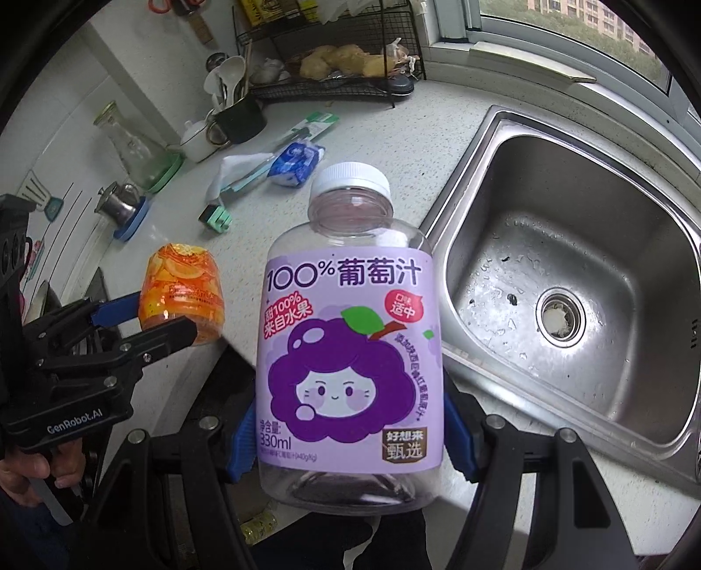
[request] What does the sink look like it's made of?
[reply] The sink looks like it's made of stainless steel.
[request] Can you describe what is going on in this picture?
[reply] A gripper holds a clear bottle with a purple grape juice label and a white cap up close to the camera. On the left, a second gripper holds an item with an orange wrapper. Behind them are a counter with assorted kitchen items, a sink and a window.
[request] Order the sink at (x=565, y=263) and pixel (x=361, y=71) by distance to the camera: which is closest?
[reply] pixel (x=361, y=71)
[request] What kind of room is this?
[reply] A kitchen
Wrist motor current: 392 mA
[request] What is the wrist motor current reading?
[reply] 392 mA
